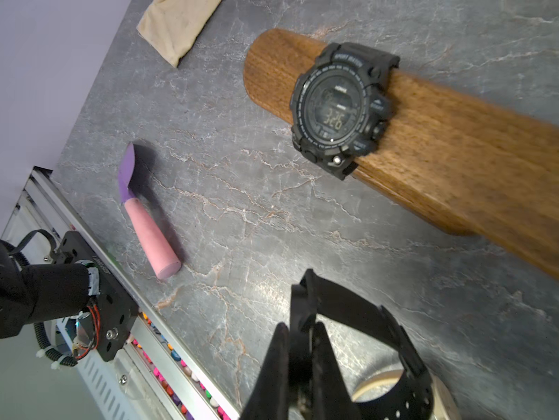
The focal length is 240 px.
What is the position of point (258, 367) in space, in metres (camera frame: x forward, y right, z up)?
(0.219, -0.018, -0.133)

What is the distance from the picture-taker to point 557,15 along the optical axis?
0.506 feet

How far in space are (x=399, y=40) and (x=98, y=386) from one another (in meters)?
0.488

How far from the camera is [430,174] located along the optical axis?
108mm

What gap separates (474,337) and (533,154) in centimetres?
12.3

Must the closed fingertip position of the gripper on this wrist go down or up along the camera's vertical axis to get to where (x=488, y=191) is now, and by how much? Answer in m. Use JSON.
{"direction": "up", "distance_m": 0.056}

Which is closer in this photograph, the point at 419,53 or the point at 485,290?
the point at 485,290

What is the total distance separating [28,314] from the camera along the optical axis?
271 mm

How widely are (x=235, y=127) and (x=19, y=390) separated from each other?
47.9 cm

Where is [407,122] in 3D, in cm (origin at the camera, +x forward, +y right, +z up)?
(11.2, 6.4, 4.1)

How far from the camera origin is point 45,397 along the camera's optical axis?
0.351 m

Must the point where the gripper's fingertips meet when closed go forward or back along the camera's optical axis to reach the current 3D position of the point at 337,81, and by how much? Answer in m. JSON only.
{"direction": "forward", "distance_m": 0.018}

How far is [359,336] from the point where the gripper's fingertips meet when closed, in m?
0.113

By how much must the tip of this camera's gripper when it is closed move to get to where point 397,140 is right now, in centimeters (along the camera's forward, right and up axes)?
(1.9, 5.3, 8.1)

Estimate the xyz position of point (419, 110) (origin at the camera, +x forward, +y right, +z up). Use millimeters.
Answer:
(109, 69, 45)

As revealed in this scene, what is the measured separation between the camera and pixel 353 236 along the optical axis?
19.7cm

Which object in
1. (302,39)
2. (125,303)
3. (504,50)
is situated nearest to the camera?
(302,39)

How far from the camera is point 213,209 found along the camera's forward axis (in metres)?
0.272

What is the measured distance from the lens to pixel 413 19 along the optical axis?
7.94 inches

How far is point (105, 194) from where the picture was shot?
0.374 metres

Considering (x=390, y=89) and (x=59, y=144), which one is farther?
(x=59, y=144)

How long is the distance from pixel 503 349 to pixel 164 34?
508mm

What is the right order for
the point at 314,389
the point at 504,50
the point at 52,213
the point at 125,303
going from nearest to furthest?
the point at 314,389
the point at 504,50
the point at 125,303
the point at 52,213

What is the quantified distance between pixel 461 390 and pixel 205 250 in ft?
0.801

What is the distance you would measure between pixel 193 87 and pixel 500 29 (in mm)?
330

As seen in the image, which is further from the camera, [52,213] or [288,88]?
[52,213]

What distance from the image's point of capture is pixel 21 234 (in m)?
0.455
